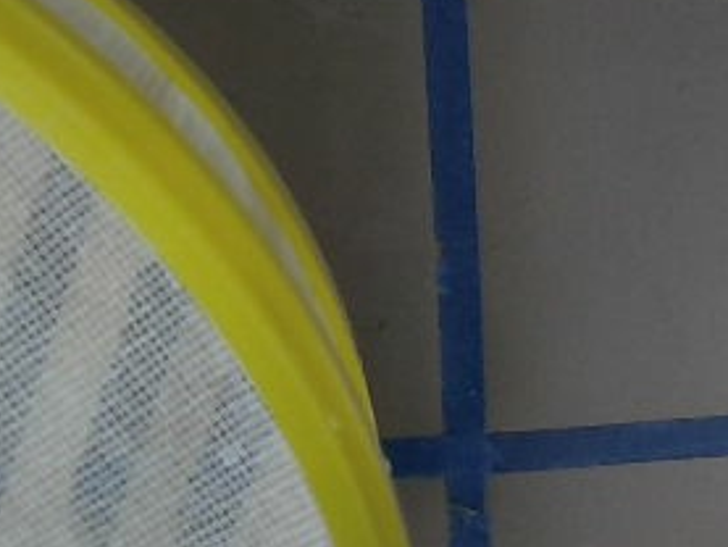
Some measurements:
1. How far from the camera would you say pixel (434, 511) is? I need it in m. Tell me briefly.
Relative to the camera, pixel (434, 511) sits at a depth of 0.290 m.
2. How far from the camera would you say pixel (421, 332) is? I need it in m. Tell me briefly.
Relative to the camera, pixel (421, 332) sits at a depth of 0.282 m.
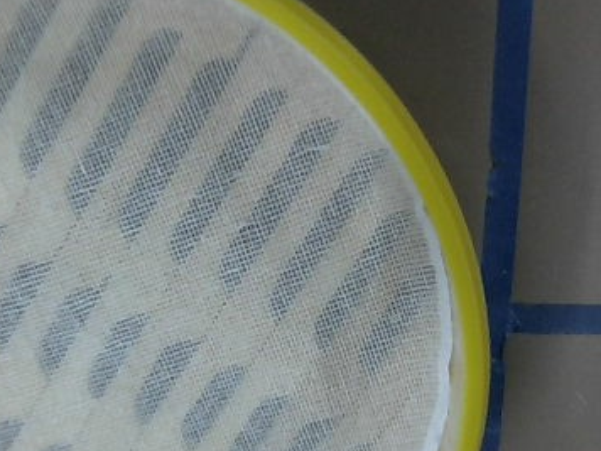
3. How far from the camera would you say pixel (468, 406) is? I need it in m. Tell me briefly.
Relative to the camera, pixel (468, 406) sits at a depth of 0.189 m.
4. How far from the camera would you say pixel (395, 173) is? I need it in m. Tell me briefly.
Relative to the camera, pixel (395, 173) sits at a depth of 0.204 m.
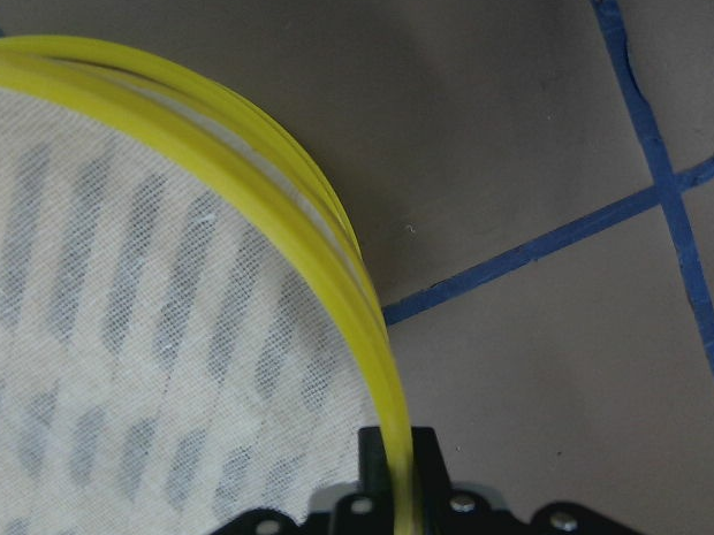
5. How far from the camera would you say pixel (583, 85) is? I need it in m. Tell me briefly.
Relative to the camera, pixel (583, 85) sits at a depth of 0.238 m.
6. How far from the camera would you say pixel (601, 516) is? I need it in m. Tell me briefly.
Relative to the camera, pixel (601, 516) sits at a depth of 0.109 m.
